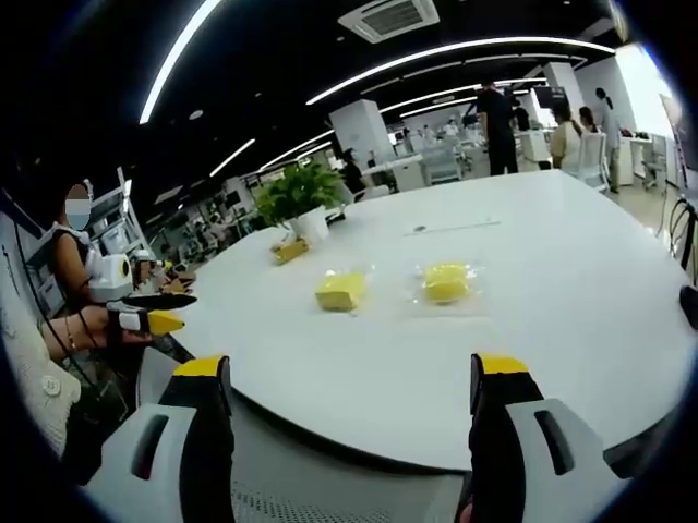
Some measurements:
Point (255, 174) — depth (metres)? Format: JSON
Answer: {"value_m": 5.40}
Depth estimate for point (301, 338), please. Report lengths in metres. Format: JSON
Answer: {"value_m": 0.41}
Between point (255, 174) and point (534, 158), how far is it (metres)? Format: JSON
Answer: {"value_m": 6.88}
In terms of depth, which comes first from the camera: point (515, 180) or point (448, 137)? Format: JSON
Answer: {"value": "point (515, 180)"}
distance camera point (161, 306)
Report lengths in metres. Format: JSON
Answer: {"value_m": 0.28}
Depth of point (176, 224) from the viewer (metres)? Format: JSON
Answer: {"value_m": 4.60}
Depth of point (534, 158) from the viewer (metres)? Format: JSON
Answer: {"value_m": 3.56}
